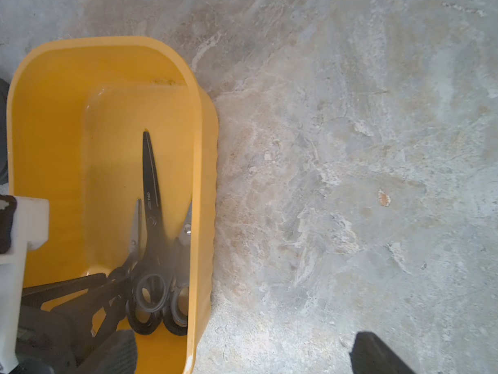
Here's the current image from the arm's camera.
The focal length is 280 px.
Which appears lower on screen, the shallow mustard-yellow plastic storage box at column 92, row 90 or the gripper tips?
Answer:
the gripper tips
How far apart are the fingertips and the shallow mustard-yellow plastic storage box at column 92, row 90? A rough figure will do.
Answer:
~10 inches
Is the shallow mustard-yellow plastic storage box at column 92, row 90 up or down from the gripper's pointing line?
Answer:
up
